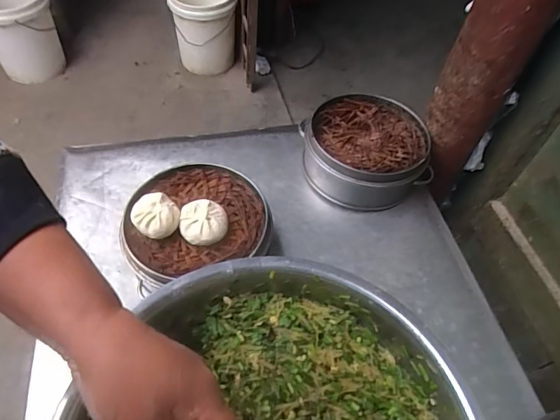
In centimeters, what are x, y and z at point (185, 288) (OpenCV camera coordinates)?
(-10.4, 8.6, 46.3)

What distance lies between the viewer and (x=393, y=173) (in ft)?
2.01

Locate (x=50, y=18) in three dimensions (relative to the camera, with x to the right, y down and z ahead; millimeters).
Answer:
(-899, -749, 1660)

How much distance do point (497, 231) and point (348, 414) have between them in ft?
1.40

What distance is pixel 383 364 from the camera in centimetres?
46.9

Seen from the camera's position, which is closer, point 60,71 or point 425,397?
point 425,397

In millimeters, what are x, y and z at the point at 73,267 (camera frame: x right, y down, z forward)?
(-125, 35, 257)

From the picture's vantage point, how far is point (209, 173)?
603 mm

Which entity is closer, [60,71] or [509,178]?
[509,178]

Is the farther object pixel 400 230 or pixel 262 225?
pixel 400 230

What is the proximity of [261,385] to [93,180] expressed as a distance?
423 millimetres

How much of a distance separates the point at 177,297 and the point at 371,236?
30.9 cm

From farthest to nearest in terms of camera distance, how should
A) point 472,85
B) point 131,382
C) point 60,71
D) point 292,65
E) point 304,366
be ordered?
point 292,65 > point 60,71 > point 472,85 > point 304,366 > point 131,382

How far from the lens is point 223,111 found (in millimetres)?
1945

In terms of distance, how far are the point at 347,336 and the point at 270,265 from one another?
0.12m

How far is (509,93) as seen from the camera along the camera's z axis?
0.58 metres

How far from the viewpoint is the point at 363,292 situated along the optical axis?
0.47 m

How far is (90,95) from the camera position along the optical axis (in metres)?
1.85

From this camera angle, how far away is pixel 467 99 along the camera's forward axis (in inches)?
23.11

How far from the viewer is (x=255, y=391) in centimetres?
44.1

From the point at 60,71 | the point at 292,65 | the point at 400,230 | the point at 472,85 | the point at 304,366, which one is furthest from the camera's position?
the point at 292,65

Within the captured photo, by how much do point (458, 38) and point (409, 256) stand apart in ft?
1.01

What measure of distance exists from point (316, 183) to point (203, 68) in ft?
5.15
